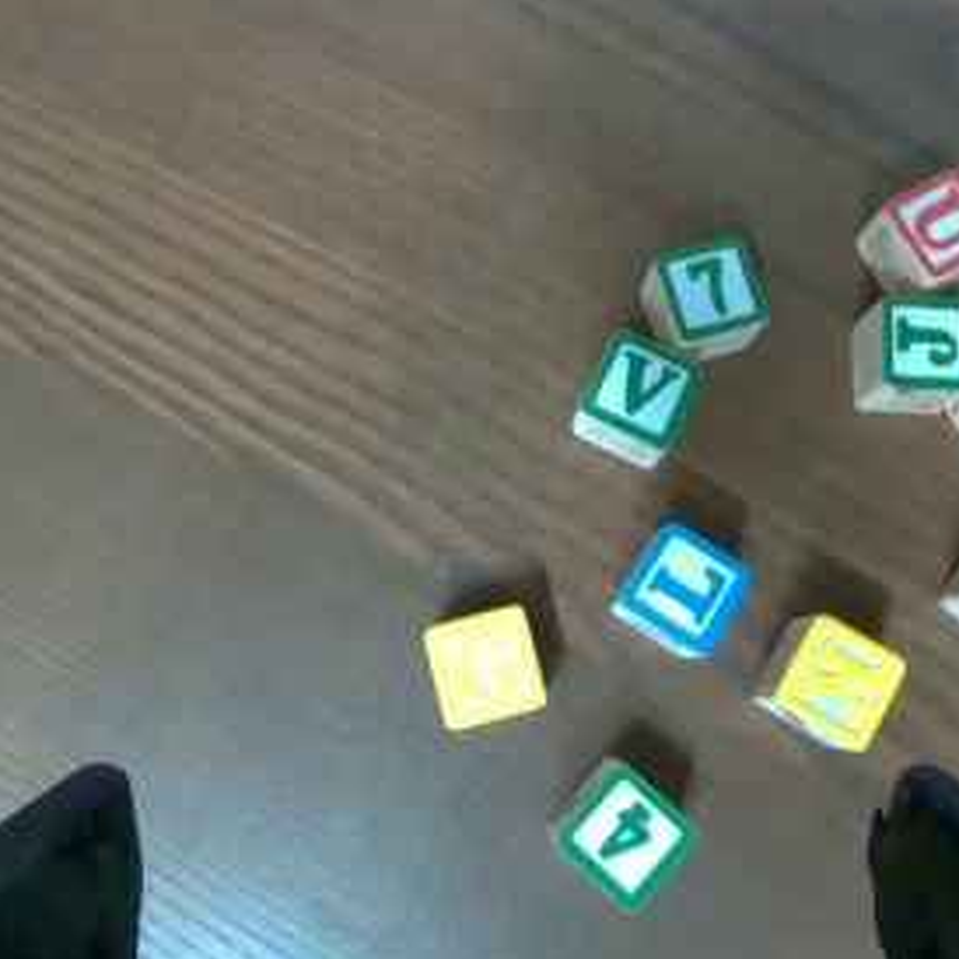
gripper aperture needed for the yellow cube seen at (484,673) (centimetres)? 3 cm
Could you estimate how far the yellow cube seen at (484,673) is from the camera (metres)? 0.33 m
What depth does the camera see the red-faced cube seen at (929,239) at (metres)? 0.36 m
